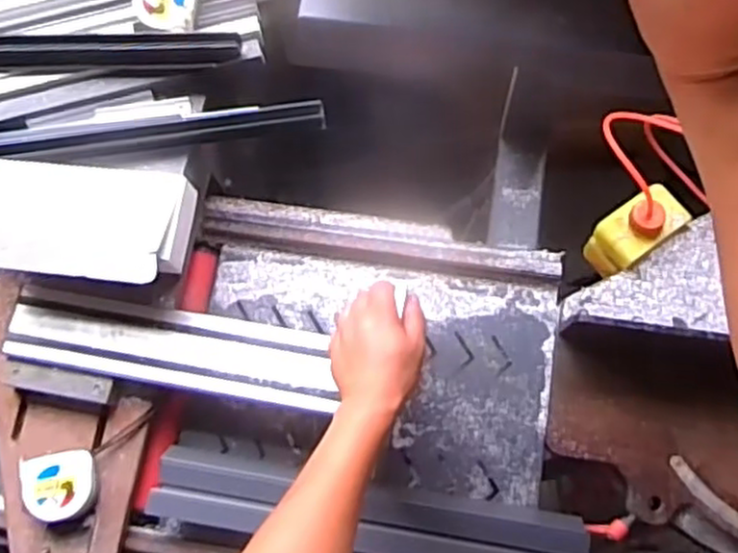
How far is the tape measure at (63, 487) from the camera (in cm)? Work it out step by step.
Endpoints: (20, 485), (97, 485)
Real size ≈ 8.0 cm
Apparent size = 97 - 20 = 77 px
Focal length ≈ 730 px
Distance from the camera = focal length · real size / apparent size = 730 · 8.0 / 77 = 75.8 cm
